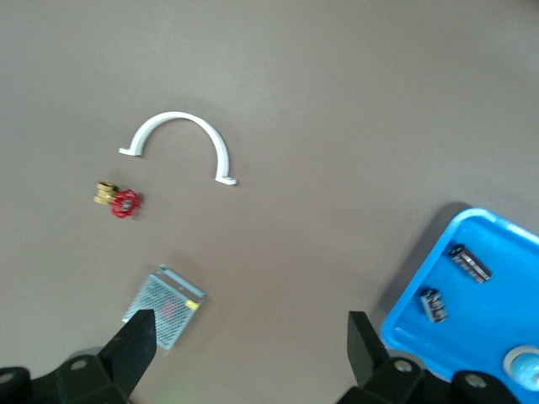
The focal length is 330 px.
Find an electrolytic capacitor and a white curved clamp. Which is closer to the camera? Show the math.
Electrolytic capacitor: at (461, 256), depth ≈ 49.2 cm
White curved clamp: at (137, 143), depth ≈ 54.3 cm
Comparison: 49.2 < 54.3
Closer: electrolytic capacitor
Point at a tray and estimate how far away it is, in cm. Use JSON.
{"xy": [493, 315], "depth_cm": 52.6}
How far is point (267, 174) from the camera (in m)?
0.54
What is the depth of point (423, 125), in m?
0.50
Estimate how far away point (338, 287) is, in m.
0.56
